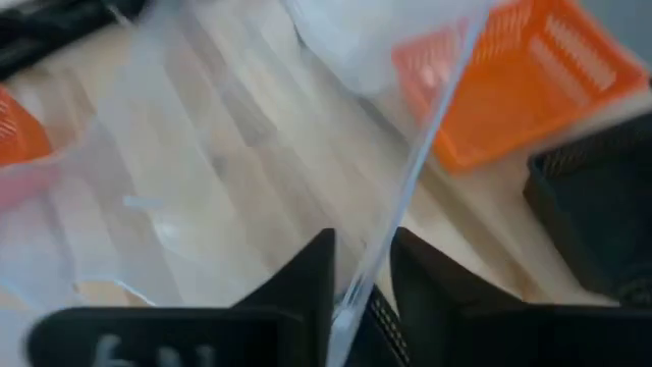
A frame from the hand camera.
To sit at the horizontal centre of the frame, the orange basket near <548, 70> should move left.
For the black basket near <587, 193> to line up with the gripper, a person would need to move it in this view to the left.
the on-screen vertical direction for getting the orange basket near <548, 70> to the black basket near <587, 193> is down
